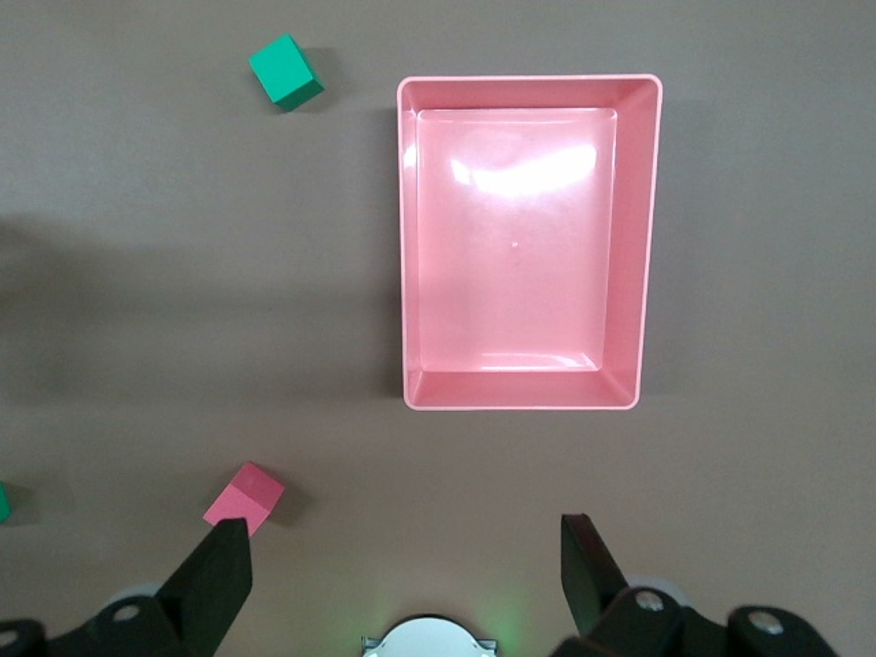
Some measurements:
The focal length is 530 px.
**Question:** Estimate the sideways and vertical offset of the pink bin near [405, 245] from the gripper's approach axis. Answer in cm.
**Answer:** 2.1 centimeters left; 10.1 centimeters up

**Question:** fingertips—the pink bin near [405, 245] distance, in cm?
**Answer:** approximately 39.6 centimeters

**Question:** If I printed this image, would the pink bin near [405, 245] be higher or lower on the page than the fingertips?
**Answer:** higher

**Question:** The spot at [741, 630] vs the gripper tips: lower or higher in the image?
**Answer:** lower

